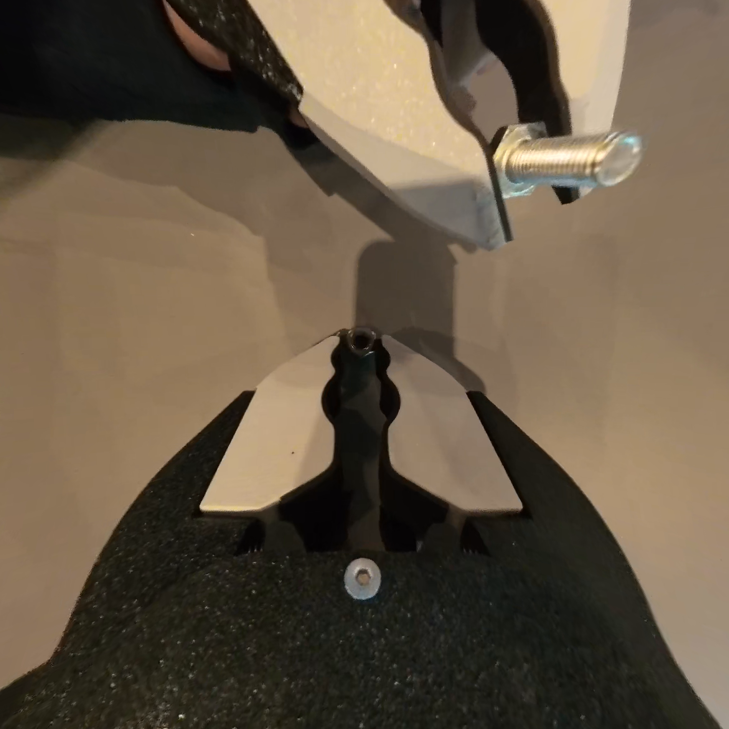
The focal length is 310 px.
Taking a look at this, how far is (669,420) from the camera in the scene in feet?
0.507

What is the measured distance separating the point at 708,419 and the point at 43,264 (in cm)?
32.9

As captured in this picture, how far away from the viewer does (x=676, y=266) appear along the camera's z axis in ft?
0.533

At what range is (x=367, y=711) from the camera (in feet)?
0.120

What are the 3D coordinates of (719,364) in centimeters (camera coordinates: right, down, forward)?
(18.1, 0.0, 15.9)

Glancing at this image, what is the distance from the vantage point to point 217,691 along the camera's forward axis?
0.038m

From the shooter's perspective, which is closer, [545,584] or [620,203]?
[545,584]

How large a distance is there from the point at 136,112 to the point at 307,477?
0.704 feet

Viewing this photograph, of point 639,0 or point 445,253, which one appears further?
point 639,0

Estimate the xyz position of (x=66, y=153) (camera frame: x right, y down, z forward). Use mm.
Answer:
(-143, -101, 147)

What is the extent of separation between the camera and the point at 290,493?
0.213ft

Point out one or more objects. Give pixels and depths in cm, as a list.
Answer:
- grey table (114,276): 14.4 cm
- small metal nut (360,342): 14.7 cm

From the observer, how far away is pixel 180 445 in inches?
5.45

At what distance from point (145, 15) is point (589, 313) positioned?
23.6cm

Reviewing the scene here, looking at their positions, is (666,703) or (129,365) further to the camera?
(129,365)

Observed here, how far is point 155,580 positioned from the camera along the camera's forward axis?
0.051 meters

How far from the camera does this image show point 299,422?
0.082m

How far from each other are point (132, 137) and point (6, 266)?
8.3cm
